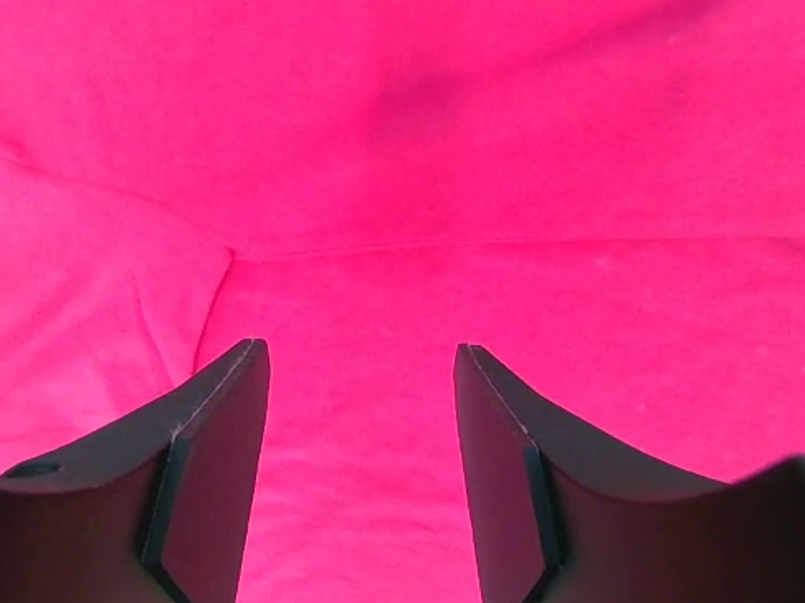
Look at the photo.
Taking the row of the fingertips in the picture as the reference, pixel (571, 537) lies below it.
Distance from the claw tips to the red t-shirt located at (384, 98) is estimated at 111 mm.
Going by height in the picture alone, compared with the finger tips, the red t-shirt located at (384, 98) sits higher.
